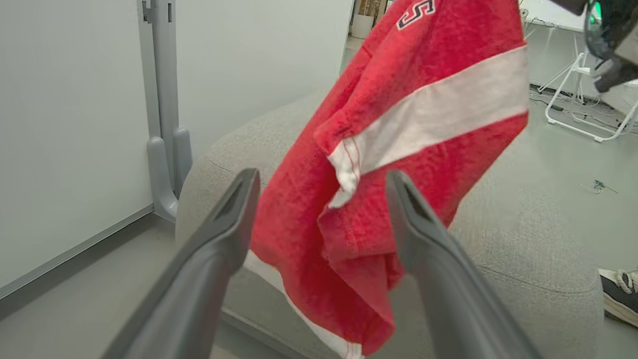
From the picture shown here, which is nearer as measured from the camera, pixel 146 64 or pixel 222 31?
pixel 146 64

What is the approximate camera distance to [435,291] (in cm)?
7.2

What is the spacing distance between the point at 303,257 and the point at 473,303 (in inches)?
5.54

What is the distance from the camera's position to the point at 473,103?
6.61 inches

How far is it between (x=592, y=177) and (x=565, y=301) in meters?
1.878

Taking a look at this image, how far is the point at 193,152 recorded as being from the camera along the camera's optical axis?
0.765 metres

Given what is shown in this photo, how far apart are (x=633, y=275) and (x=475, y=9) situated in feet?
3.002

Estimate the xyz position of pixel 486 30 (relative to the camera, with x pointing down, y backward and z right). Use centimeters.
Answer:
(-8.0, -16.3, 9.0)

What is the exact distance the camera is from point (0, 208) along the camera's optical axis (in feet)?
1.414

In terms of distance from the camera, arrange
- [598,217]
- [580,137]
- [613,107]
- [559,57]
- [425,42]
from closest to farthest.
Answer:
[425,42], [598,217], [580,137], [613,107], [559,57]

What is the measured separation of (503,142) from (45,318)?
28.12 inches

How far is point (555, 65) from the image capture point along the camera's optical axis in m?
3.380

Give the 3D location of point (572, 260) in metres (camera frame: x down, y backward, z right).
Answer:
(0.087, -0.335, 0.271)

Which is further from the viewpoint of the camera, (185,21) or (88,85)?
(185,21)

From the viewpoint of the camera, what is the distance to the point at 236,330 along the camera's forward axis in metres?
0.566

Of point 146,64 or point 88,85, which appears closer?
point 88,85

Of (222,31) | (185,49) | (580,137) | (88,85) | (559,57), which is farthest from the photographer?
(559,57)

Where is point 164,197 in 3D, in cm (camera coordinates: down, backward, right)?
(4.1, -70.1, -34.7)

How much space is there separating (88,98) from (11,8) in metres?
0.158

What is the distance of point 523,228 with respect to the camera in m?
0.356

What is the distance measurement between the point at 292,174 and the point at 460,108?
0.101 meters

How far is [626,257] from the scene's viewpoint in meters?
1.116

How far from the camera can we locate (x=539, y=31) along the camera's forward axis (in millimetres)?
3331
